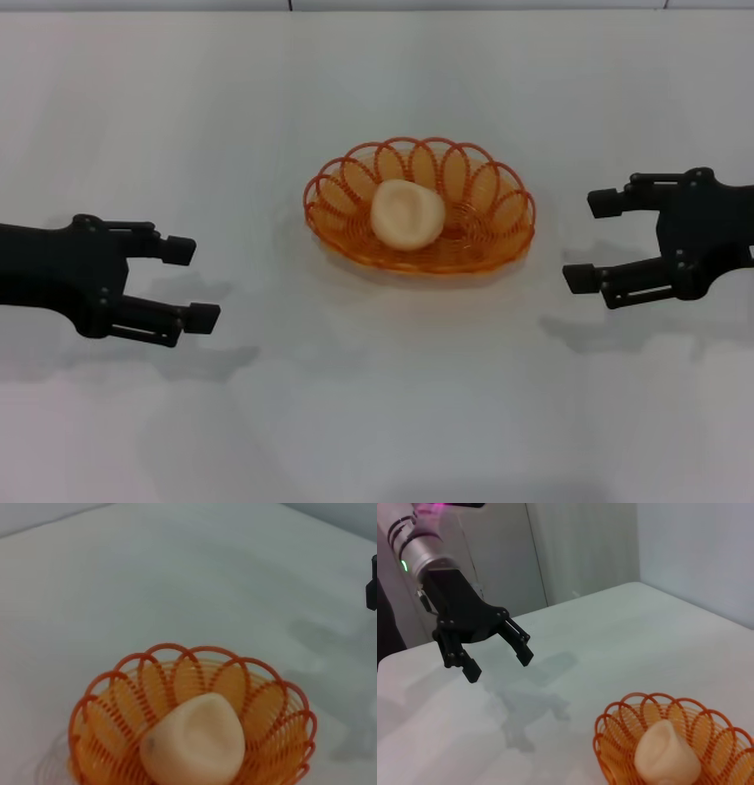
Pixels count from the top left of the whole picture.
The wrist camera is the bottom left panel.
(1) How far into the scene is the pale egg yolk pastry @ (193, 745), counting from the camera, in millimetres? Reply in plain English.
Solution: In this image, the depth of the pale egg yolk pastry @ (193, 745) is roughly 333mm.
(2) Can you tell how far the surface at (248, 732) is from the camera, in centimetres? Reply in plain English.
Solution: The camera is separated from the surface at (248, 732) by 39.8cm.
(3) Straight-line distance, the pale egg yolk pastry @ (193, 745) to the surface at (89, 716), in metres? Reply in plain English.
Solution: Taking depth into account, the pale egg yolk pastry @ (193, 745) and the surface at (89, 716) are 0.060m apart.
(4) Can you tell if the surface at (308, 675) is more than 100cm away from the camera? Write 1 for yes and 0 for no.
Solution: 0
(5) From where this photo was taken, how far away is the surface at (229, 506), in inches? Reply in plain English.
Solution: The range from the camera to the surface at (229, 506) is 32.4in.
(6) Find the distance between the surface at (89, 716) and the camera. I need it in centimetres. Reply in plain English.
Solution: Looking through the camera, the surface at (89, 716) is about 33.5cm away.
